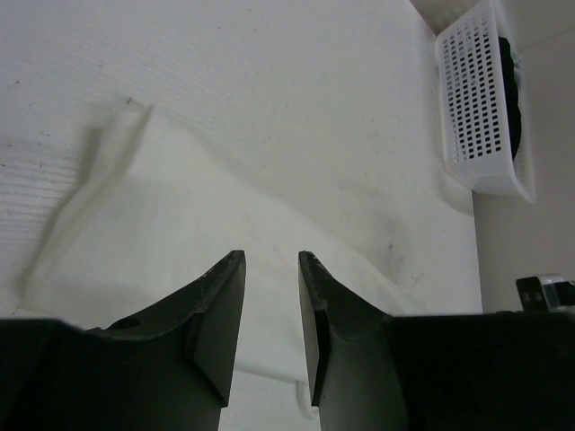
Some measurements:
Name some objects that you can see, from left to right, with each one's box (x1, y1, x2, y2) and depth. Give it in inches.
white cloth: [24, 108, 424, 381]; 8.5 in
white plastic basket: [436, 0, 535, 203]; 22.3 in
black cloth: [499, 37, 522, 159]; 26.7 in

